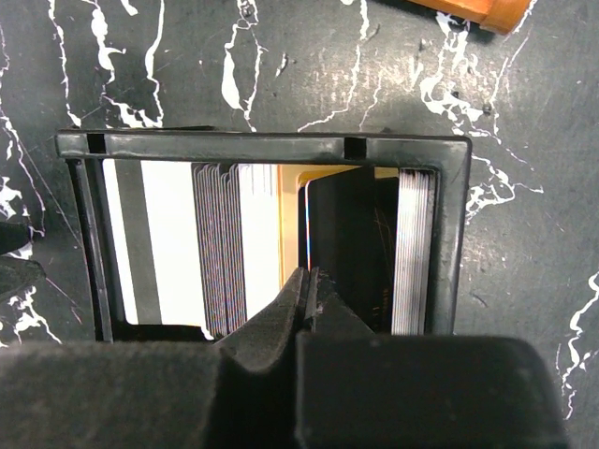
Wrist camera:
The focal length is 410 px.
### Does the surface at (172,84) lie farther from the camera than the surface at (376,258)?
yes

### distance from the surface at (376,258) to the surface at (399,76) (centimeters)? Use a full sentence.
The surface at (399,76) lies at a distance from the surface at (376,258) of about 9 cm.

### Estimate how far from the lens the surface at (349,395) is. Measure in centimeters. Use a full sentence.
The estimated depth of the surface at (349,395) from the camera is 3 cm.

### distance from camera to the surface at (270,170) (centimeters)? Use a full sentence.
In camera coordinates, the surface at (270,170) has a depth of 17 cm.

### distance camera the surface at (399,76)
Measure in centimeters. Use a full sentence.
From where the picture was taken, the surface at (399,76) is about 19 cm away.

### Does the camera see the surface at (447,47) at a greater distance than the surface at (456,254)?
yes

